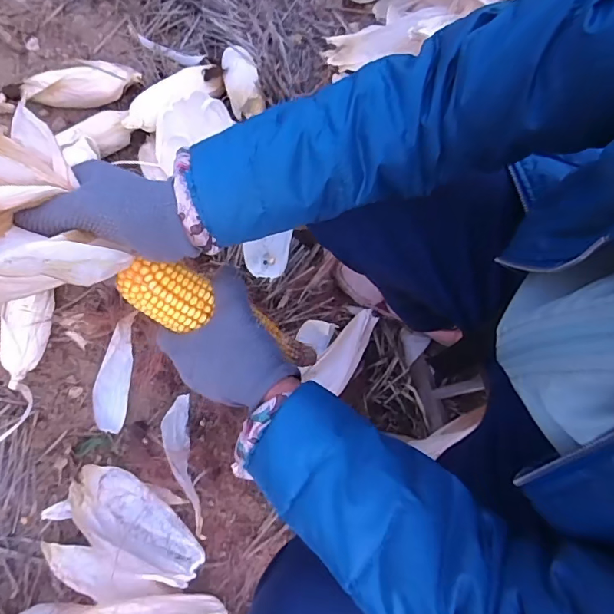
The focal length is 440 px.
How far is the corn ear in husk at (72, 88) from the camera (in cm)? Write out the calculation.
Opposite edges: (19, 83), (139, 83)
Physical size ≈ 21.8 cm
Size in pixels = 139 - 19 = 120 px
Depth = focal length × physical size / size in pixels = 440 × 21.8 / 120 = 79.9 cm
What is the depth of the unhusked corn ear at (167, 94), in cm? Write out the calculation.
Opposite edges: (124, 125), (221, 70)
Physical size ≈ 19.0 cm
Size in pixels = √((221 - 124)² + (125 - 70)²) = 112 px
Depth = focal length × physical size / size in pixels = 440 × 19.0 / 112 = 74.6 cm
